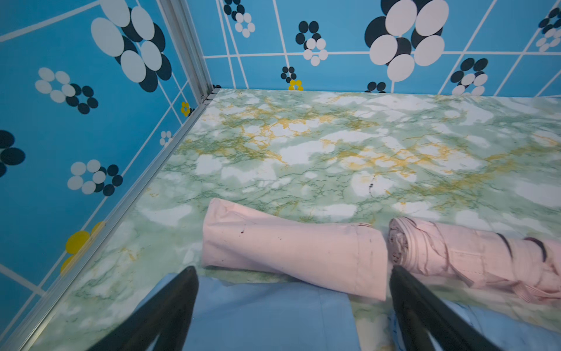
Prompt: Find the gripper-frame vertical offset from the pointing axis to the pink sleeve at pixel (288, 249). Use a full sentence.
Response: The up/down offset of the pink sleeve at pixel (288, 249) from the tool axis, in the gripper's frame, is 5.8 centimetres down.

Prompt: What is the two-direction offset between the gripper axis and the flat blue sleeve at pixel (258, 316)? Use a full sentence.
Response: Relative to where the gripper currently aims, the flat blue sleeve at pixel (258, 316) lies 2.6 centimetres left and 8.6 centimetres down.

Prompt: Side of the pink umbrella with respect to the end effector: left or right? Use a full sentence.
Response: Aligning the TCP with the pink umbrella requires a shift to the right.

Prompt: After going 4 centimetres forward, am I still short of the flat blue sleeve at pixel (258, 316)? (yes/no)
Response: No.

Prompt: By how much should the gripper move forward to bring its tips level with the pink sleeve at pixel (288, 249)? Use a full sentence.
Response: Measured along the approach axis, the fingertips are short of the pink sleeve at pixel (288, 249) by 6.6 centimetres.

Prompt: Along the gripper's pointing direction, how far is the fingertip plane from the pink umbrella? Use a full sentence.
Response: The forward offset of the pink umbrella from the gripper's fingertips along the gripper's axis is 5.7 centimetres.

